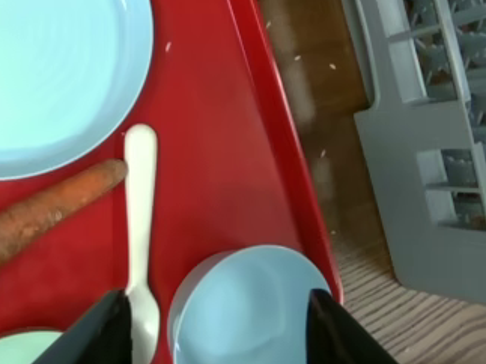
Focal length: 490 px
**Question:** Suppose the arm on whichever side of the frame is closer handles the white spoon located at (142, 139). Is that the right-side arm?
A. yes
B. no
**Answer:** B.

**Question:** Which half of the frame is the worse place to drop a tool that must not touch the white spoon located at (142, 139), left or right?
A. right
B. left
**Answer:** B.

